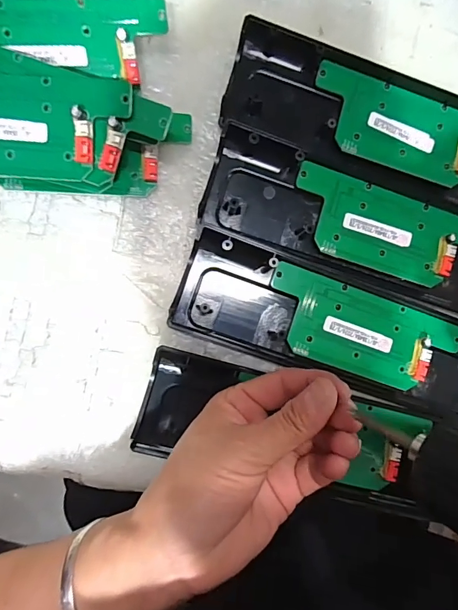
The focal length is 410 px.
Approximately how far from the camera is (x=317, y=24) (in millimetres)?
285

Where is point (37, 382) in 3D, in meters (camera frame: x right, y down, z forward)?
(-0.117, 0.049, 0.268)

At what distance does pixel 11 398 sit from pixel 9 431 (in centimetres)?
2.0

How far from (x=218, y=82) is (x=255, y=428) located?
224 mm

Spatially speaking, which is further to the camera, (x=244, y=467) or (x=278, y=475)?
(x=278, y=475)

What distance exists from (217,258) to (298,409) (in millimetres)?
121

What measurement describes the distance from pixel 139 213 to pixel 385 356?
18.8 centimetres

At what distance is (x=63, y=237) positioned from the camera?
272 millimetres

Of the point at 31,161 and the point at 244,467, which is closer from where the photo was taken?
the point at 244,467

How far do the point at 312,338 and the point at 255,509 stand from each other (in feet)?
0.367

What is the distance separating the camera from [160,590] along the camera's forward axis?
0.612 ft

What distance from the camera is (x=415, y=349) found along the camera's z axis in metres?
0.270

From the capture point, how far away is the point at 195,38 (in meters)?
0.280

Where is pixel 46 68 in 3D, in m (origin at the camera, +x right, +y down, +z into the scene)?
(-0.101, -0.133, 0.248)

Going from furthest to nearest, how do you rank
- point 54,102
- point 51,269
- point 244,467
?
point 51,269, point 54,102, point 244,467

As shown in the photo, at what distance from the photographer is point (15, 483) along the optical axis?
40.86 inches

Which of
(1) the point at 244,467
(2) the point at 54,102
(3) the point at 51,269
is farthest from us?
(3) the point at 51,269

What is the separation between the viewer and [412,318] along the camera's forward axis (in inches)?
10.70

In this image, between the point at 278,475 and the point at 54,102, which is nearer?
the point at 278,475

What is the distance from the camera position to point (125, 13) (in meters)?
0.255

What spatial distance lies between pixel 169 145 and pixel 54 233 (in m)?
0.092

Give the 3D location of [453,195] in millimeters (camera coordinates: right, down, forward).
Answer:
(160, -78, 281)

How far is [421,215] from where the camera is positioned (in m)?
0.275
